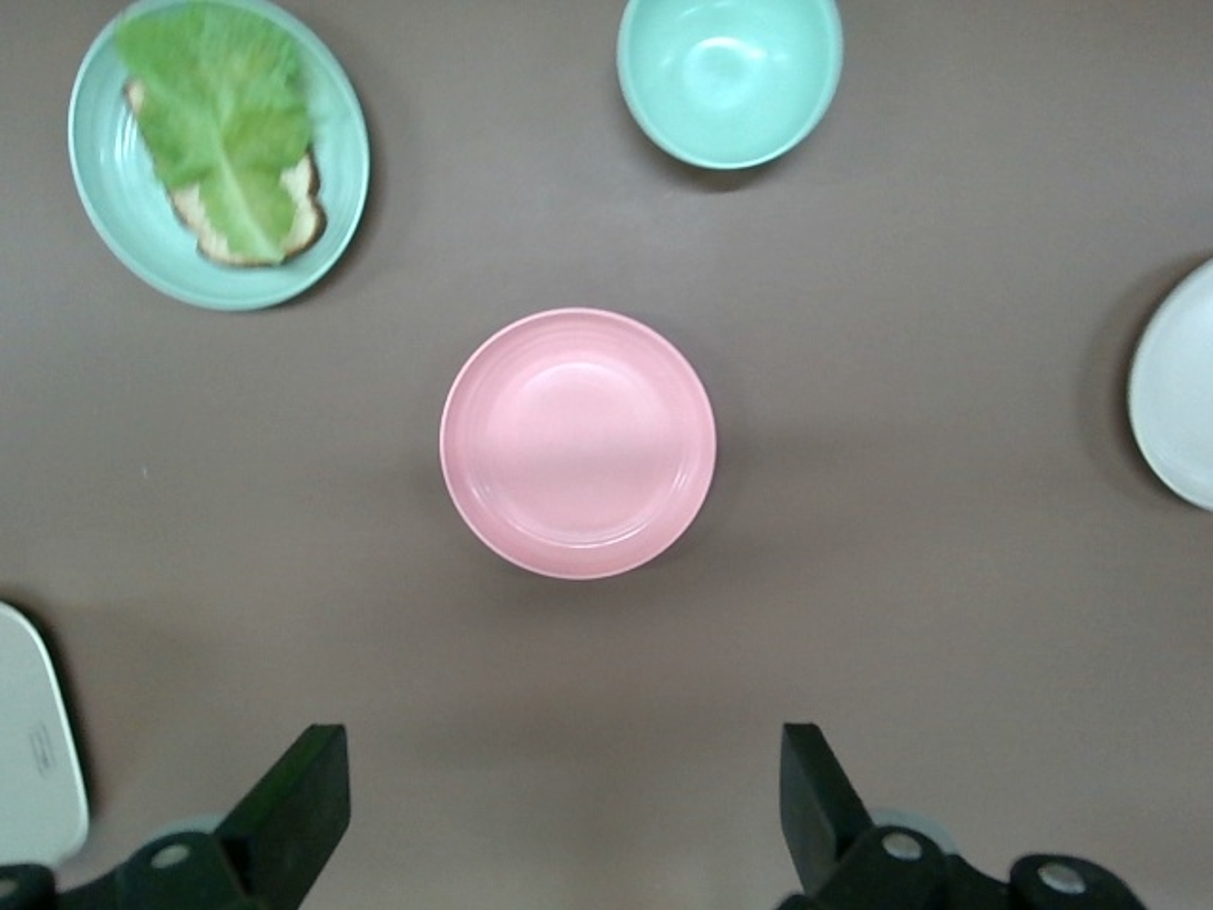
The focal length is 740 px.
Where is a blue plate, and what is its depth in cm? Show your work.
Location: (726, 80)
Endpoints: (620, 84), (836, 84)
Apparent size = 836 - 620 = 216 px
Actual size ≈ 13.6 cm
Depth = focal length * actual size / apparent size = 740 * 13.6 / 216 = 46.6 cm
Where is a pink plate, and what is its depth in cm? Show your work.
Location: (579, 427)
Endpoints: (440, 443), (715, 443)
Apparent size = 715 - 440 = 275 px
Actual size ≈ 19.8 cm
Depth = focal length * actual size / apparent size = 740 * 19.8 / 275 = 53.3 cm
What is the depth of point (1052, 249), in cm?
52.0
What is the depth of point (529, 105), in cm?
50.5
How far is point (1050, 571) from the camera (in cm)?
56.8
